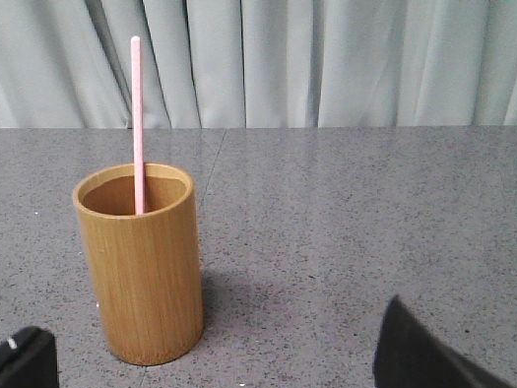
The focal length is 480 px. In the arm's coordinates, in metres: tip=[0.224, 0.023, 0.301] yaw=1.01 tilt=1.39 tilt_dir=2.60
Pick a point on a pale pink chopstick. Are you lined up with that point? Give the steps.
Pale pink chopstick: pixel (135, 43)
Spot straight below the gripper: below the picture
Error right in the picture ≈ -0.048 m
Error up in the picture ≈ 0.271 m
Picture right, in the arm's axes = (cos(yaw), sin(yaw)) = (cos(1.01), sin(1.01)) = (0.532, 0.847)
Picture up, in the arm's axes = (-sin(yaw), cos(yaw)) = (-0.847, 0.532)
Move = error right × picture right + error up × picture up = -0.048 × (0.532, 0.847) + 0.271 × (-0.847, 0.532) = (-0.255, 0.104) m
Goal = tip + move = (0.224, 0.023) + (-0.255, 0.104) = (-0.031, 0.127) m
Length of the move = √((-0.255)² + 0.104²) = 0.275 m
Lined up (within 0.02 m)? 0.275 ≥ 0.02, so no
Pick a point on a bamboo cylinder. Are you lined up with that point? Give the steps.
Bamboo cylinder: pixel (142, 256)
Spot straight below the gripper: below the picture
Error right in the picture ≈ -0.052 m
Error up in the picture ≈ 0.169 m
Picture right, in the arm's axes = (cos(yaw), sin(yaw)) = (cos(1.01), sin(1.01)) = (0.532, 0.847)
Picture up, in the arm's axes = (-sin(yaw), cos(yaw)) = (-0.847, 0.532)
Move = error right × picture right + error up × picture up = -0.052 × (0.532, 0.847) + 0.169 × (-0.847, 0.532) = (-0.171, 0.046) m
Goal = tip + move = (0.224, 0.023) + (-0.171, 0.046) = (0.053, 0.069) m
Length of the move = √((-0.171)² + 0.046²) = 0.177 m
Lined up (within 0.02 m)? 0.177 ≥ 0.02, so no
